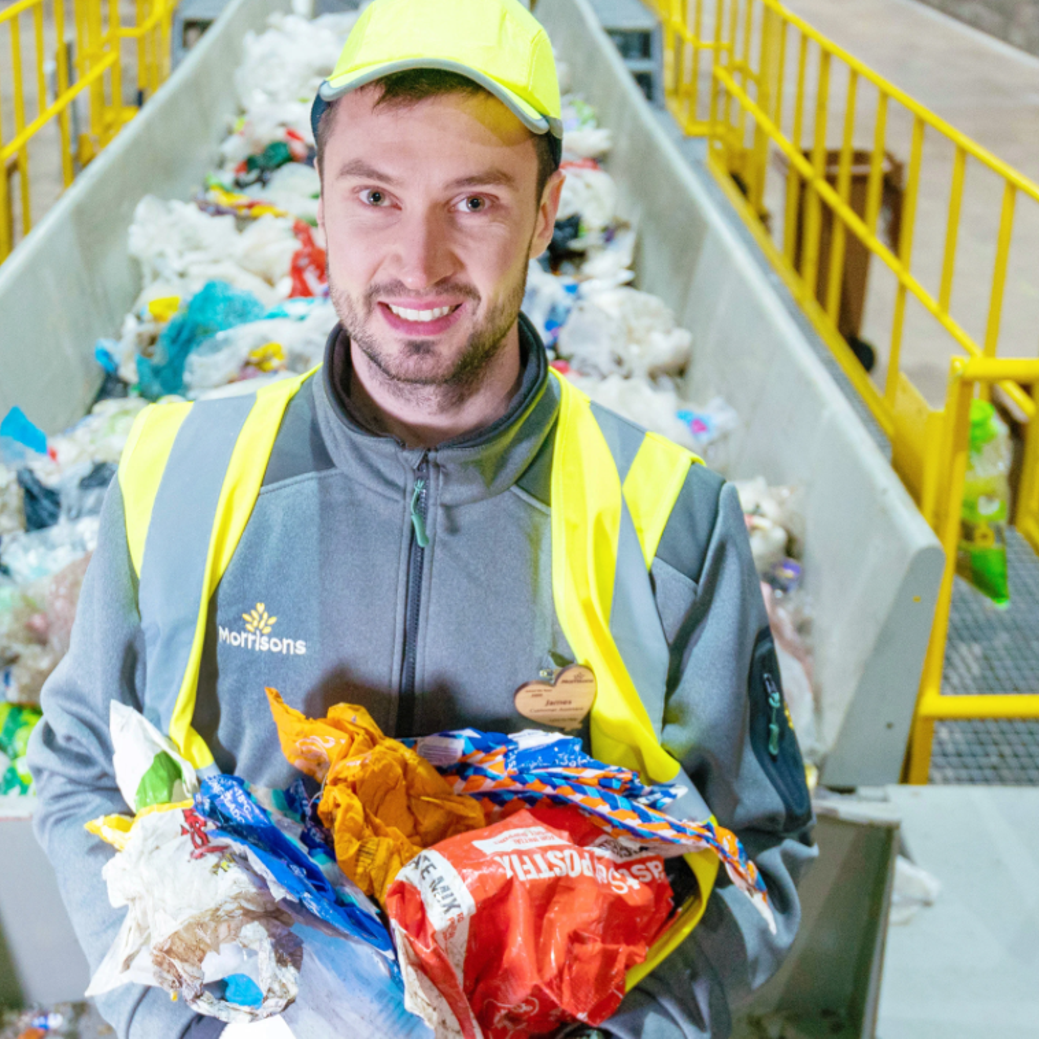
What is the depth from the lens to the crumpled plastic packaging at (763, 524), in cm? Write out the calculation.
Edges: (764, 477), (789, 584)
True span across the view ≈ 28.0 cm
Span in pixels = √((789 − 764)² + (584 − 477)²) = 110 px
Focal length ≈ 1550 px
Depth = focal length × true span / span in pixels = 1550 × 28.0 / 110 = 394.5 cm
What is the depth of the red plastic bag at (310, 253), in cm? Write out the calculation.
Edges: (305, 221), (303, 297)
True span across the view ≈ 28.6 cm
Span in pixels = √((305 − 303)² + (297 − 221)²) = 76 px
Depth = focal length × true span / span in pixels = 1550 × 28.6 / 76 = 583.3 cm
